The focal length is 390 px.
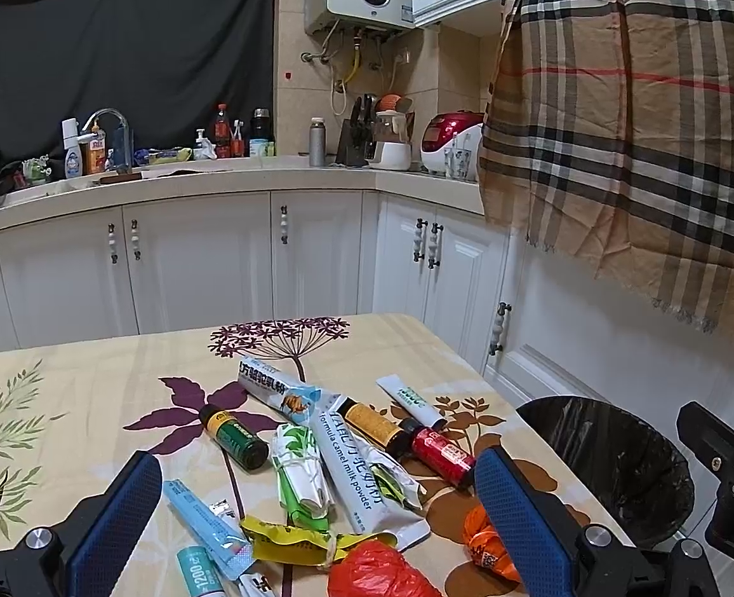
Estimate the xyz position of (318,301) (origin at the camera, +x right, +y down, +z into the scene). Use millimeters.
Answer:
(-161, 8, 1288)

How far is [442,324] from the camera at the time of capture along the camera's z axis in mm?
1002

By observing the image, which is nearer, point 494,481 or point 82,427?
point 494,481

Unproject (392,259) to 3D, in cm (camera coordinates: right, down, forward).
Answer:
(7.9, -12.2, 121.8)

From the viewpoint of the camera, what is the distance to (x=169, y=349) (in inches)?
15.65

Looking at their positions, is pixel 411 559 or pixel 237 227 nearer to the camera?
pixel 411 559

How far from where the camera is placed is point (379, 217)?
1256 mm

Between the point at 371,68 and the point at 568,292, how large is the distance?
4.719ft

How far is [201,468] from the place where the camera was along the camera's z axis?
238mm

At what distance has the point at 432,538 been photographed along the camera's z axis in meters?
0.204

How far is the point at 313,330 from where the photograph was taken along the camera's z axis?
46.5cm

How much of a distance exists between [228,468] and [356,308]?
1.120 metres

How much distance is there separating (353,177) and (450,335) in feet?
1.850

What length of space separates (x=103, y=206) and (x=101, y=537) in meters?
1.098

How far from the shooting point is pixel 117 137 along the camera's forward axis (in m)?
1.245

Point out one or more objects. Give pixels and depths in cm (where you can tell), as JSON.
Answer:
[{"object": "cluttered counter", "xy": [120, 173]}, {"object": "orange wrapper", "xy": [487, 545], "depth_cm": 17.9}, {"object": "white milk powder sachet", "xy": [363, 484], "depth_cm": 21.6}, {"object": "green packet", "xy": [303, 479], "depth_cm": 21.7}, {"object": "yellow wrapper", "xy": [293, 540], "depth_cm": 17.0}]

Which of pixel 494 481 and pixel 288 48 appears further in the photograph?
pixel 288 48

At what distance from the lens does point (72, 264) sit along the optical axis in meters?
0.889
